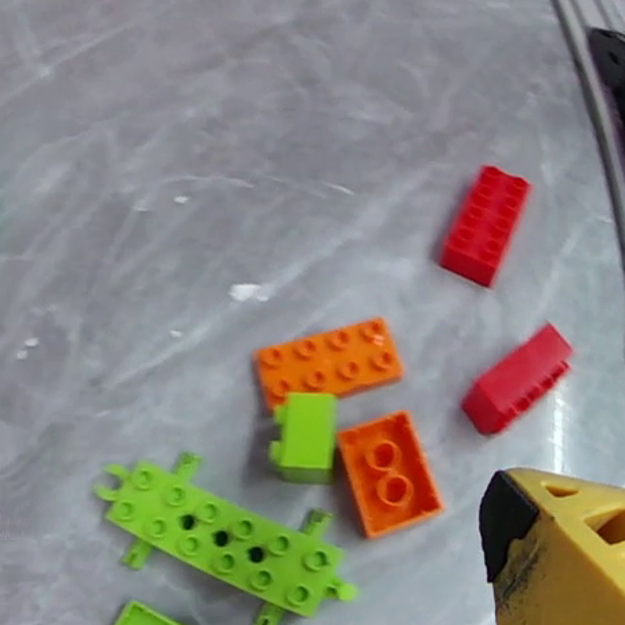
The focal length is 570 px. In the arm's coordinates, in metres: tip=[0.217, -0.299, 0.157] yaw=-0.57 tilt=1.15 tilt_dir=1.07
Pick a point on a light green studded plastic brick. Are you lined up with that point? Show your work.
Light green studded plastic brick: at (284, 567)
Spot straight below the gripper: (296, 562)
Gap right in the picture ≈ -0.005 m
Gap up in the picture ≈ -0.002 m
Picture right, in the arm's axes = (cos(yaw), sin(yaw)) = (cos(-0.57), sin(-0.57)) = (0.842, -0.540)
Picture up, in the arm's axes = (-sin(yaw), cos(yaw)) = (0.540, 0.842)
Move = gap right · picture right + gap up · picture up = -0.005 · (0.842, -0.540) + (-0.002) · (0.540, 0.842) = (-0.005, 0.001) m
New position = tip + move = (0.217, -0.299) + (-0.005, 0.001) = (0.212, -0.298) m
Distance to move = √((-0.005)² + 0.001²) = 0.005 m
Lined up (within 0.02 m)? 0.005 < 0.02, so yes
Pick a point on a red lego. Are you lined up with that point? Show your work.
Red lego: at (533, 367)
Spot straight below the gripper: (296, 562)
Gap right in the picture ≈ 0.107 m
Gap up in the picture ≈ 0.069 m
Picture right, in the arm's axes = (cos(yaw), sin(yaw)) = (cos(-0.57), sin(-0.57)) = (0.842, -0.540)
Picture up, in the arm's axes = (-sin(yaw), cos(yaw)) = (0.540, 0.842)
Move = gap right · picture right + gap up · picture up = 0.107 · (0.842, -0.540) + 0.069 · (0.540, 0.842) = (0.127, 0.000) m
New position = tip + move = (0.217, -0.299) + (0.127, 0.000) = (0.344, -0.299) m
Distance to move = √(0.127² + 0.000²) = 0.127 m
Lined up (within 0.02 m)? 0.127 ≥ 0.02, so no
